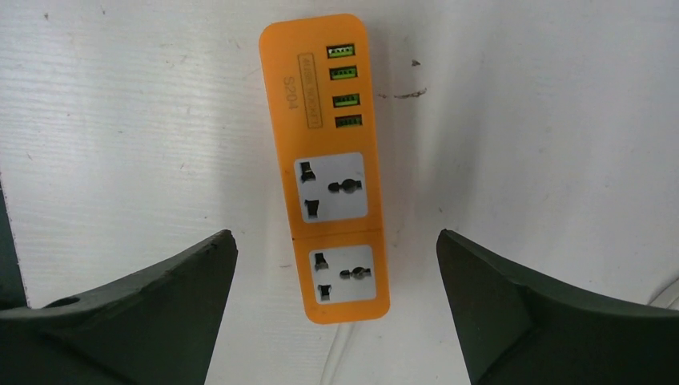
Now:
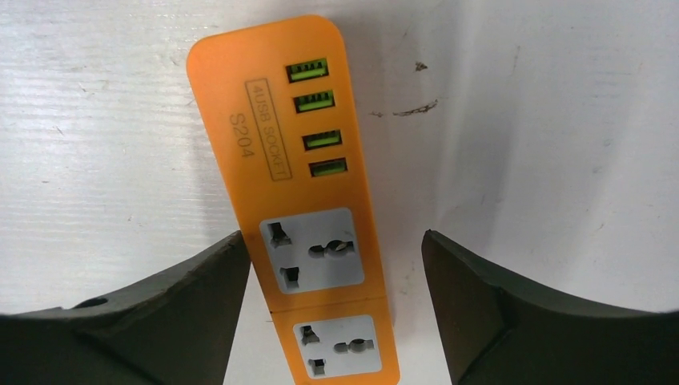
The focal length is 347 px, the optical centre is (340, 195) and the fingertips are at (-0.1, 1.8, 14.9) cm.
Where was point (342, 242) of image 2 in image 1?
[353, 181]
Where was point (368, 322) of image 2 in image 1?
[368, 252]
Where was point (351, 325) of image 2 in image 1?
[355, 253]
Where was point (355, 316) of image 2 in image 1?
[358, 245]
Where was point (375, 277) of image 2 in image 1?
[375, 212]
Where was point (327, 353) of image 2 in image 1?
[334, 279]
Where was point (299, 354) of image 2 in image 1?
[311, 279]
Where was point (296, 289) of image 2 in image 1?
[315, 219]
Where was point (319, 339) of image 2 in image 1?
[328, 266]
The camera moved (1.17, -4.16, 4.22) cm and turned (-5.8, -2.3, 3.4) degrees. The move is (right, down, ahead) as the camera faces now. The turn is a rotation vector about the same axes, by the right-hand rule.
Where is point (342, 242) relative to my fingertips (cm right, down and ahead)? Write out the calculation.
Same point in image 1: (353, 181)
Lens distortion: small
With the camera's turn undone = (353, 181) rotated by (5.8, 2.3, -3.4) degrees = (365, 144)
Parallax in y = 144 − 242 = -98 px
Pixels from centre = 144 − 195 = -51 px
Depth = (focal length × move down − pixels from centre × move ahead) / parallax = (347 × (-4.16) − (-51) × 4.22) / (-98) = (-1443.52 − (-215.22)) / (-98) = -1228.3 / (-98) = 12.5 cm
Right of the camera = (x − centre x) × depth / focal length = (342 − 340) × 12.5 / 347 = 0.1 cm
Down from the camera = (y − centre y) × depth / focal length = (242 − 195) × 12.5 / 347 = 1.7 cm
From the fingertips = (right, down, depth) − fingertips = (0.1, 1.7, 12.5) − (-0.1, 1.8, 14.9) = (0.2, -0.1, -2.4) cm
Between the fingers? no
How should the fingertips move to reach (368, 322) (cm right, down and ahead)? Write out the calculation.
Same point in image 1: (368, 252)
Lens distortion: small
With the camera's turn undone = (368, 252) rotated by (5.8, 2.3, -3.4) degrees = (384, 214)
Parallax in y = 214 − 322 = -108 px
Pixels from centre = 214 − 195 = 19 px
Depth = (focal length × move down − pixels from centre × move ahead) / parallax = (347 × (-4.16) − 19 × 4.22) / (-108) = (-1443.52 − 80.18) / (-108) = -1523.7 / (-108) = 14.1 cm
Right of the camera = (x − centre x) × depth / focal length = (368 − 340) × 14.1 / 347 = 1.1 cm
Down from the camera = (y − centre y) × depth / focal length = (322 − 195) × 14.1 / 347 = 5.2 cm
From the fingertips = (right, down, depth) − fingertips = (1.1, 5.2, 14.1) − (-0.1, 1.8, 14.9) = (1.2, 3.4, -0.8) cm
Between the fingers? maybe
